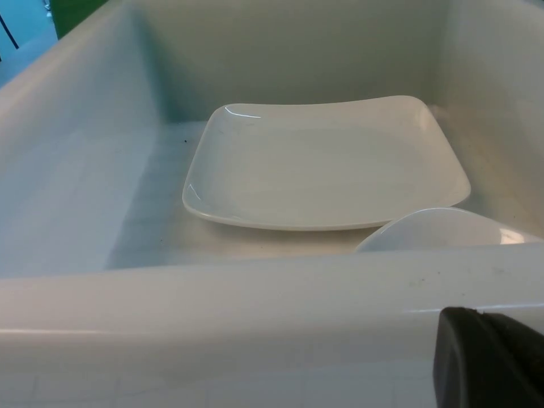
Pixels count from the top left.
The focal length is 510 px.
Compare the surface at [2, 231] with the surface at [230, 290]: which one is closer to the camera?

The surface at [230, 290] is closer.

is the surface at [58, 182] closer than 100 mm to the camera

no

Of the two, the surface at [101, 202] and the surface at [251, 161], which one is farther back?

The surface at [251, 161], it's more distant.

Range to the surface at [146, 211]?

437 mm or so.

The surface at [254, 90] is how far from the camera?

587 mm from the camera.

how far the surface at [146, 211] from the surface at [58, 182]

Just about 111 mm.

